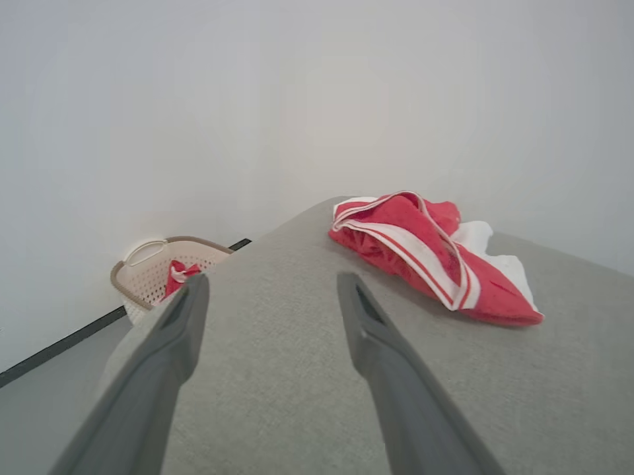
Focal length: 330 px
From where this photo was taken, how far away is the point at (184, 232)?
approx. 83.0 cm
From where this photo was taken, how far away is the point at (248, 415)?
approx. 21.6 cm
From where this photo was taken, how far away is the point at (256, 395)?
approx. 22.8 cm
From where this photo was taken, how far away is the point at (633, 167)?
approx. 54.1 cm
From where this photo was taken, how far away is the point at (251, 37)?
approx. 72.7 cm
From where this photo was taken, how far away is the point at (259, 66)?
approx. 74.5 cm
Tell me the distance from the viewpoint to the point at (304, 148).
approx. 78.5 cm
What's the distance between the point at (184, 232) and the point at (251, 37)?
approx. 51.0 cm
